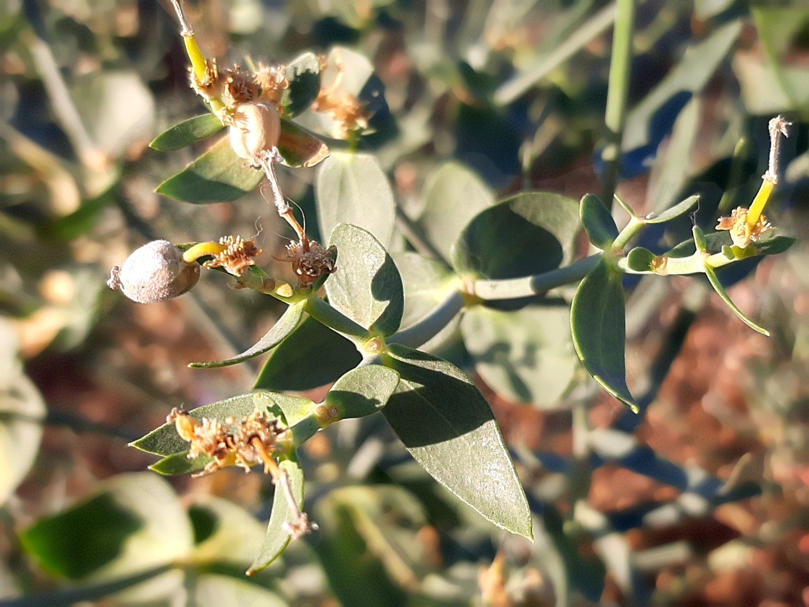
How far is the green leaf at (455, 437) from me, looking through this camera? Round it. 0.11 metres.
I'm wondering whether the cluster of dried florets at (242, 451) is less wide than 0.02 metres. Yes.
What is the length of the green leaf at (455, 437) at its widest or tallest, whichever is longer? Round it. 0.02 metres.
